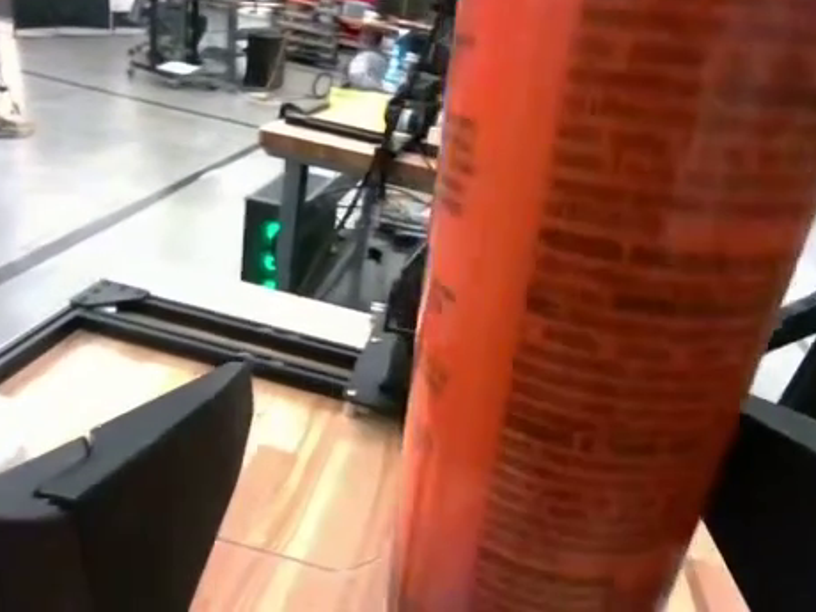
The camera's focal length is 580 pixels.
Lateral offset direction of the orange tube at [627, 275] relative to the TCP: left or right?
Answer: It's right for the orange tube at [627, 275].
